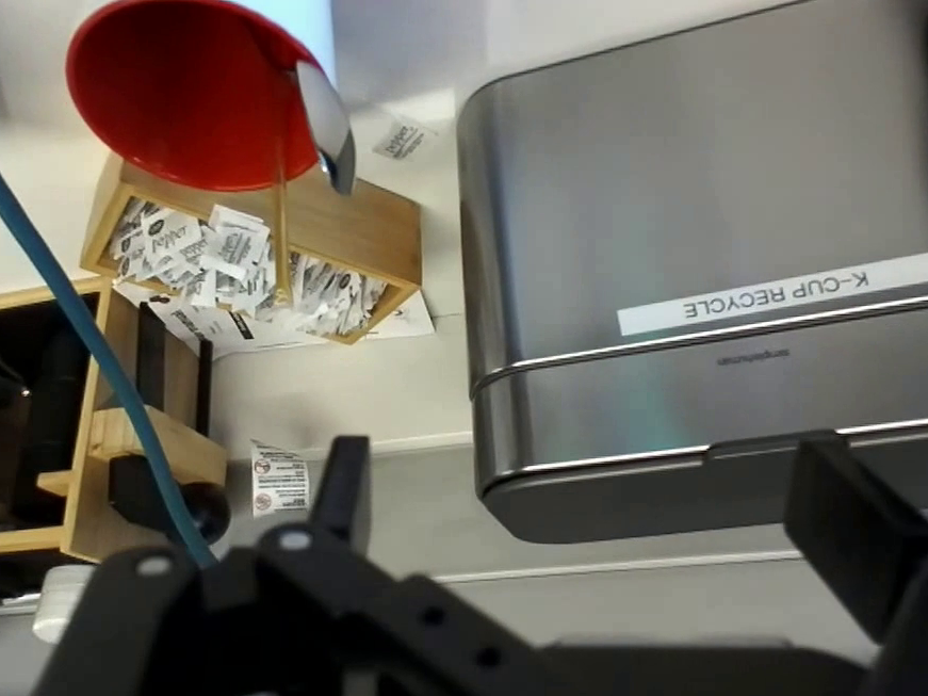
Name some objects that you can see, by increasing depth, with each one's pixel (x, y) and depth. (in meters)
- white sugar packet: [222, 215], 0.401 m
- white sugar packet: [232, 248], 0.415 m
- small wooden box: [373, 231], 0.461 m
- white sugar packet: [280, 478], 0.549 m

